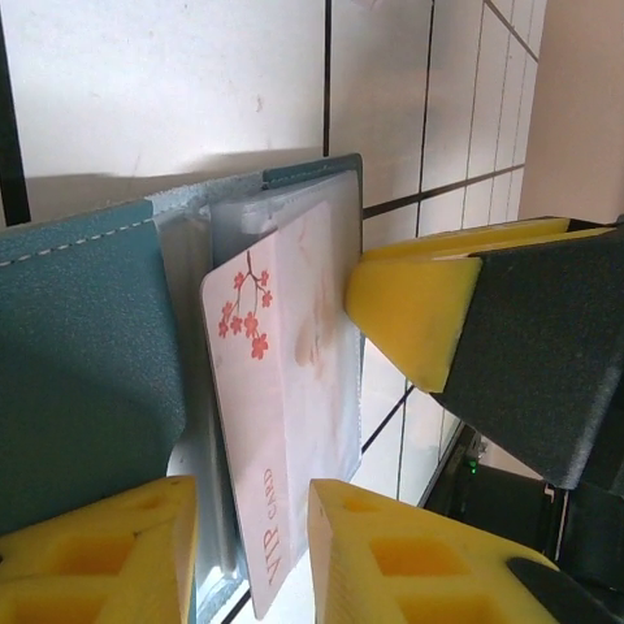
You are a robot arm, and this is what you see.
how much distance between gripper fingers and the blossom-printed credit card at pixel (280, 330) 3.5 centimeters.
